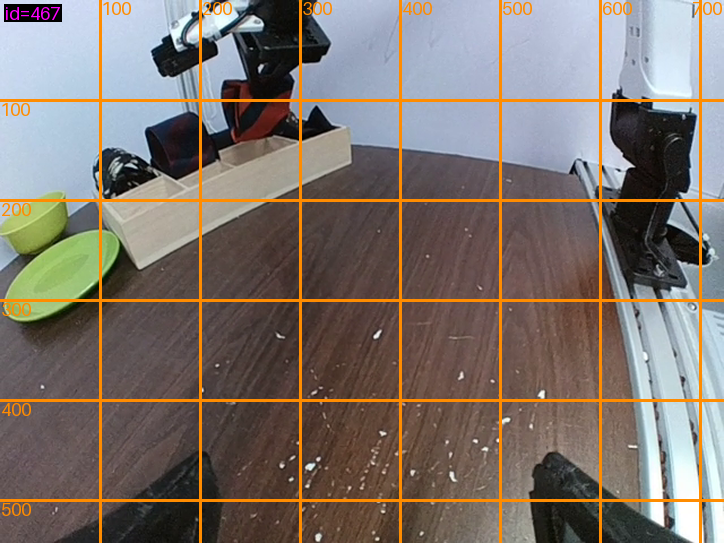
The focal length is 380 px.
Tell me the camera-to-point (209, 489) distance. I'd say 8.9 centimetres.
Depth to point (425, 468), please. Approximately 18.4 centimetres.
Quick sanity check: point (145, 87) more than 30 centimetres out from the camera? Yes.
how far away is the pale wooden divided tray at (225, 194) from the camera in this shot 37.7 centimetres or so.
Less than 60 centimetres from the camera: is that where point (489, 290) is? Yes.
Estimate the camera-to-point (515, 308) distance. Estimated at 27.7 centimetres.
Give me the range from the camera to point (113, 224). 33.4 centimetres from the camera.
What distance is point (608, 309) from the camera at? It's 27.1 centimetres away.
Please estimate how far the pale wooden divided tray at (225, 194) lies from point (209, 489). approx 34.3 centimetres
